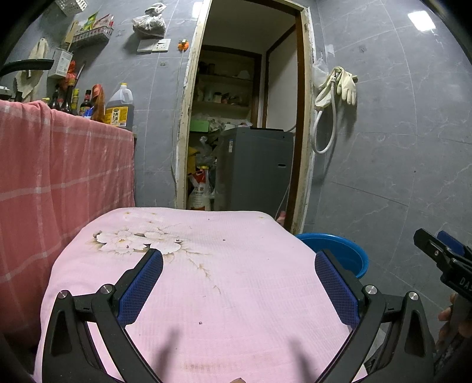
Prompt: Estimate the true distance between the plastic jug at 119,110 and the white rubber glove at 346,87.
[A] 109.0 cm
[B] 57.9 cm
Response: [A] 109.0 cm

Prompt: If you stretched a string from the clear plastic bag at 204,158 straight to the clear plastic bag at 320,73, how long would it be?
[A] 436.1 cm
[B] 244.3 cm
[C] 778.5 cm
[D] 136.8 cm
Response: [D] 136.8 cm

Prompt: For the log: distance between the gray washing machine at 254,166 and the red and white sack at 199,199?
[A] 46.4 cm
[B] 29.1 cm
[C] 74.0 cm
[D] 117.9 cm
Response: [C] 74.0 cm

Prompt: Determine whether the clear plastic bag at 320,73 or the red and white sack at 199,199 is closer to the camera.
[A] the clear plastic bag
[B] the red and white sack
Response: [A] the clear plastic bag

